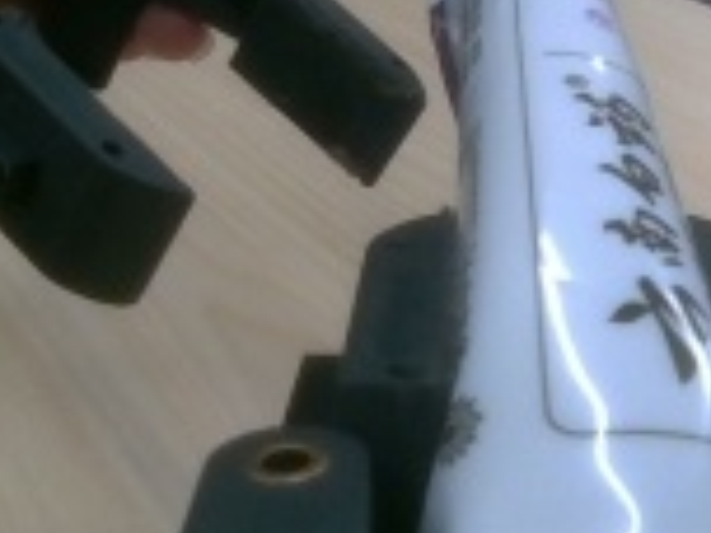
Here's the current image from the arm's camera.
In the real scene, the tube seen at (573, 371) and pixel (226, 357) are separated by 0.250 metres, point to point.
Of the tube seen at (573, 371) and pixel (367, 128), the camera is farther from pixel (367, 128).
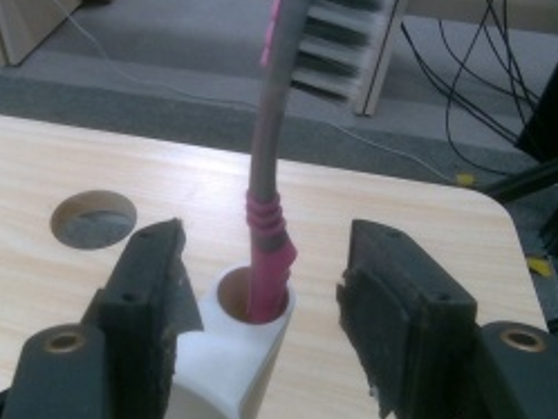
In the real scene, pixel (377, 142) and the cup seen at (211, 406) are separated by 1.441 metres, point to point.
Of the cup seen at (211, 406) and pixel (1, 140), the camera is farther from pixel (1, 140).
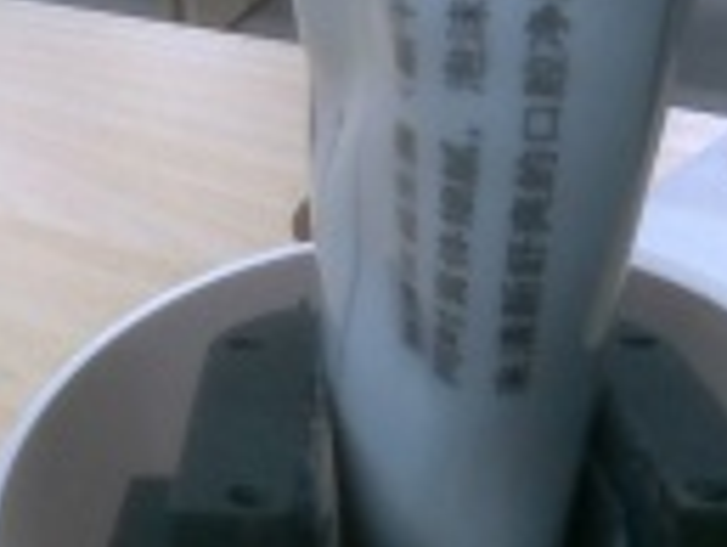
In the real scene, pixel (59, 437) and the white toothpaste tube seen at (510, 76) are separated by 0.050 metres, point to point.
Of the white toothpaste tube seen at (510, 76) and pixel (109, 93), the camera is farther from pixel (109, 93).
